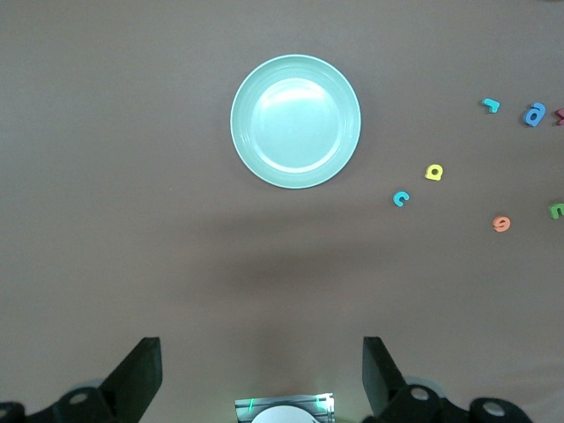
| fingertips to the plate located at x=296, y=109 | Right by 2.8 centimeters, up by 19.3 centimeters, forward by 38.2 centimeters. |
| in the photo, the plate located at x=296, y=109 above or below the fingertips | Above. |
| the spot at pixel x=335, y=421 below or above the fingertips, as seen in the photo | Below. |
